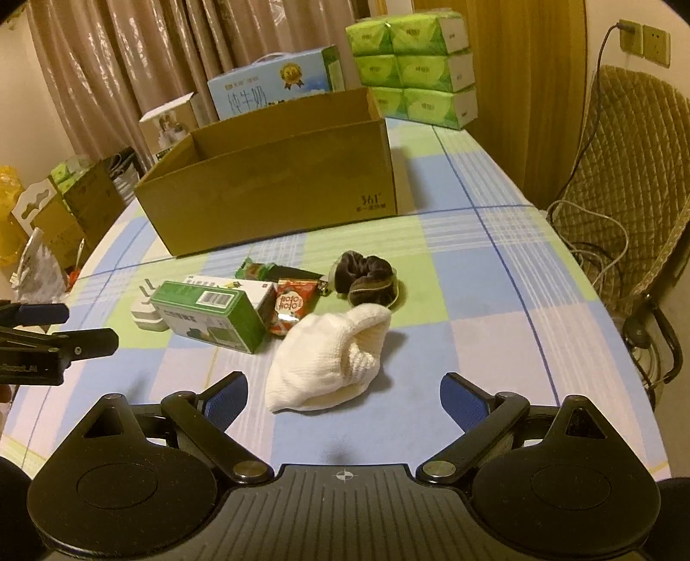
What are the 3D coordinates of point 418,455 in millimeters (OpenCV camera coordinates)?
(52, 108, 200)

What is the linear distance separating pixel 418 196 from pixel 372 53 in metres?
0.419

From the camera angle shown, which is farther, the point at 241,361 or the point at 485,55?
the point at 485,55

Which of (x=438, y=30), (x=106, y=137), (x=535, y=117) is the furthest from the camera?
(x=106, y=137)

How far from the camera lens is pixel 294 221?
0.398 m

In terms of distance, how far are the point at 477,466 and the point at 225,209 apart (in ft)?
1.295

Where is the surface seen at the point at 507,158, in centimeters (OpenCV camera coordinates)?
(45.4, -39.1, 75.4)

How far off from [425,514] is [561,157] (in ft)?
3.475

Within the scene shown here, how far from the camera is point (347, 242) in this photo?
379 millimetres

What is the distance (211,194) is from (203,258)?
10.0 centimetres

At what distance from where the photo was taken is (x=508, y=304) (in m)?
0.272

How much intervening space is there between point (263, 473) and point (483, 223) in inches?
14.78

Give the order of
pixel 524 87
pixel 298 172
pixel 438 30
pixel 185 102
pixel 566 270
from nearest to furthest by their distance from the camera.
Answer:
1. pixel 566 270
2. pixel 298 172
3. pixel 438 30
4. pixel 185 102
5. pixel 524 87

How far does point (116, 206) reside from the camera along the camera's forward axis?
1.221 meters

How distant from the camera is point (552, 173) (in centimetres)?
78.7

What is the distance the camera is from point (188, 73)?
3.819ft

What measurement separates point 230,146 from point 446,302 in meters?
0.462

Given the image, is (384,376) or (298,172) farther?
(298,172)

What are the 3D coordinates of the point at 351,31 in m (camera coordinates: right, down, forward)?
(0.017, -0.596, 0.539)

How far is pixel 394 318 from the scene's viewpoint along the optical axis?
28.8cm

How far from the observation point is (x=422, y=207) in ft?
1.310

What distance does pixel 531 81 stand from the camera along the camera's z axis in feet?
1.921

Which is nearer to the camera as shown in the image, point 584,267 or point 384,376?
point 384,376
